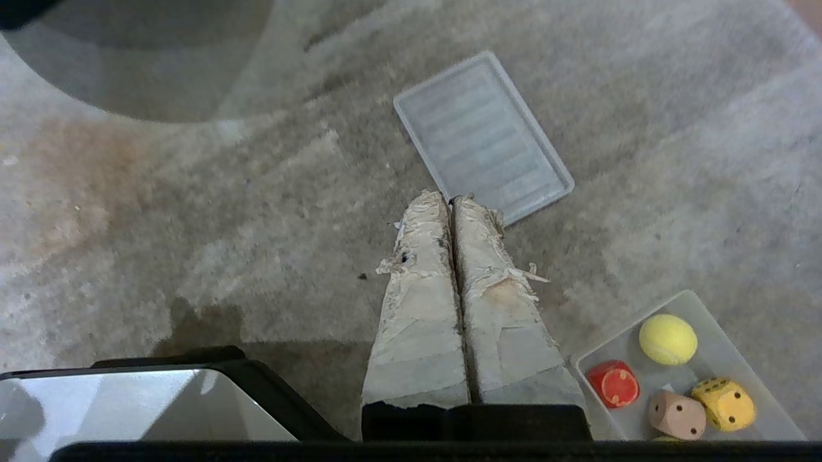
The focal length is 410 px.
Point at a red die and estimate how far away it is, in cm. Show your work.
Position in the image: (612, 377)
Endpoints: (598, 394), (632, 372)
Size in pixels = √((632 - 598)² + (394 - 372)²) = 40 px
Real size ≈ 5.4 cm
Depth = focal length · real size / size in pixels = 410 · 5.4 / 40 = 55.4 cm
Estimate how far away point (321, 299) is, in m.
0.644
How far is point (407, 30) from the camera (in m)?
0.715
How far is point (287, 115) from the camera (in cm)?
70.9
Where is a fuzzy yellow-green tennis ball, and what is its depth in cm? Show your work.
Position in the image: (666, 332)
Endpoints: (657, 362), (679, 317)
Size in pixels = √((679 - 657)² + (362 - 317)²) = 50 px
Real size ≈ 6.5 cm
Depth = focal length · real size / size in pixels = 410 · 6.5 / 50 = 53.3 cm
